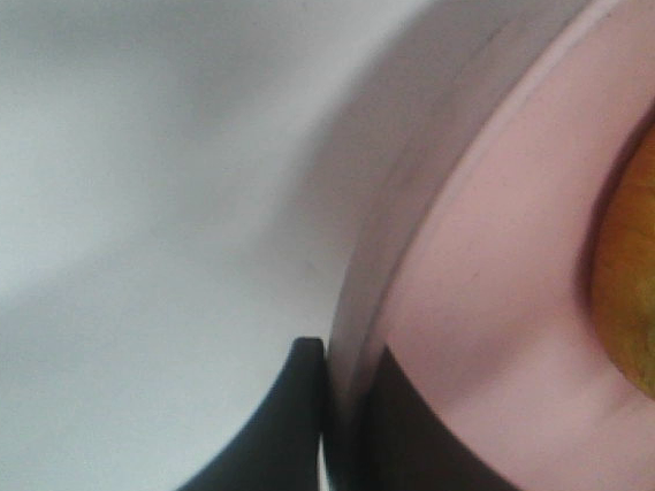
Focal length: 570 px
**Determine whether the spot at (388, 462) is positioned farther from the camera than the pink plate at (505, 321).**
No.

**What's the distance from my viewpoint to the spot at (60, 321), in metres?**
Looks like 0.140 metres.

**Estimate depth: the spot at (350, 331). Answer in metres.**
0.099 metres, roughly.

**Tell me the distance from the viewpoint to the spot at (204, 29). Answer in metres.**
About 0.128 metres from the camera.

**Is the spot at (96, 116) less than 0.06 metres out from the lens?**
No.

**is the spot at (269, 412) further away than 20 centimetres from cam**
No.

